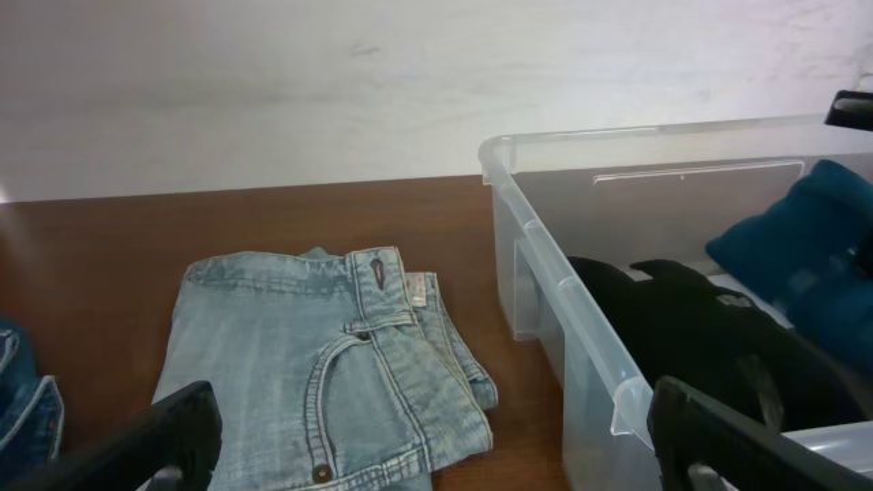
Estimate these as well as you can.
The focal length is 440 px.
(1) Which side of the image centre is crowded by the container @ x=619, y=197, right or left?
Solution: right
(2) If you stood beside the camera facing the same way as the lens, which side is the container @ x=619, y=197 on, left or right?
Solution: right
